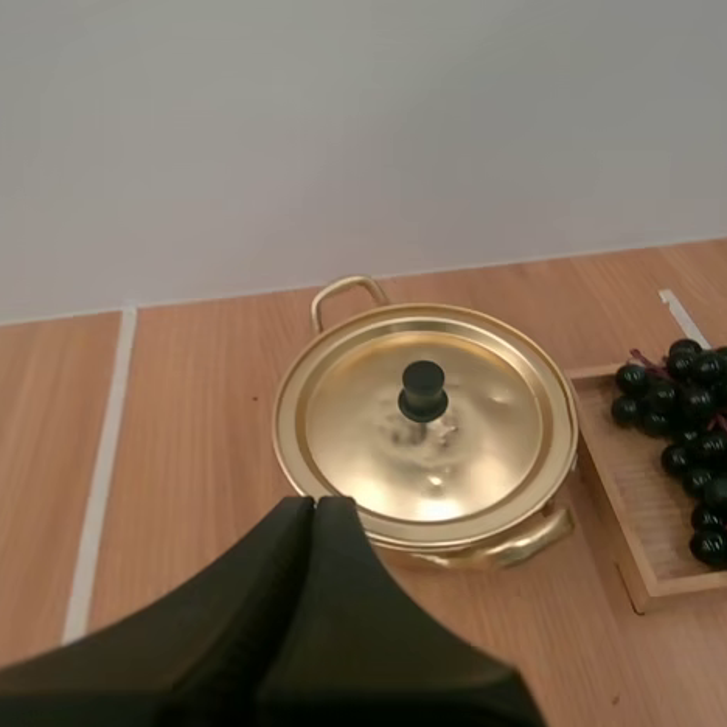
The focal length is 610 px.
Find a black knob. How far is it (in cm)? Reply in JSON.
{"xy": [424, 396], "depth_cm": 32.2}
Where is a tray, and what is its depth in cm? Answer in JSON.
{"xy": [642, 505], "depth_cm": 36.9}
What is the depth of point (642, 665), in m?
0.318
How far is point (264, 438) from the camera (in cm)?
42.6
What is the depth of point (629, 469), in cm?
38.6
